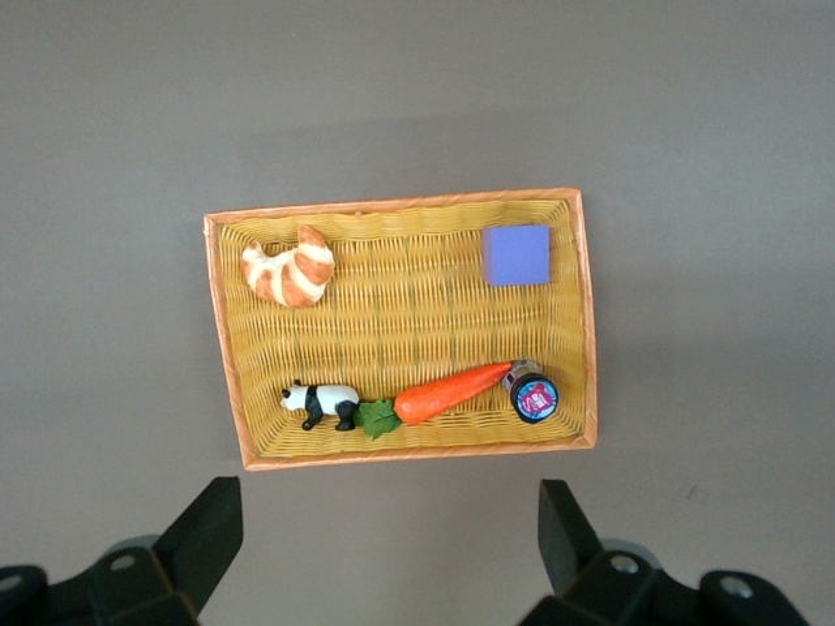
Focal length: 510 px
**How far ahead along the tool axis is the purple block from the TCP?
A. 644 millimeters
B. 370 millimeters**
B

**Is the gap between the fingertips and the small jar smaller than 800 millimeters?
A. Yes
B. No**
A

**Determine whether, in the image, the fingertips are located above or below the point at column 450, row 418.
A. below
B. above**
A

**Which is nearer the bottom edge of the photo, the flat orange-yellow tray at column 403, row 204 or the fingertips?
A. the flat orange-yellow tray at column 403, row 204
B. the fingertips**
B

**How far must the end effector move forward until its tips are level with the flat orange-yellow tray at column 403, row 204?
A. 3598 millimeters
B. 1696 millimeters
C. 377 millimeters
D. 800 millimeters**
C

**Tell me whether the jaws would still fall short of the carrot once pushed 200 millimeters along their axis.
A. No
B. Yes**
B

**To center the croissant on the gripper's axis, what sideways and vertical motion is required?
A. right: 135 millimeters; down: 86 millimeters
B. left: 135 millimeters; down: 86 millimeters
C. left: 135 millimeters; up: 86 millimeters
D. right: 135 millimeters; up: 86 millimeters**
C

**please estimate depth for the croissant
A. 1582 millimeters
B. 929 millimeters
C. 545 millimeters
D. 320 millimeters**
C

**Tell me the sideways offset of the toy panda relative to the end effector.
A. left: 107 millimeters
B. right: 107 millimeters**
A

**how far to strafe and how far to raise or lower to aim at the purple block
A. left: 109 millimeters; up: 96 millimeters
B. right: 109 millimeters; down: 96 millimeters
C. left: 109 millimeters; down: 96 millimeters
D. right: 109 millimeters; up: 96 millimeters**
D

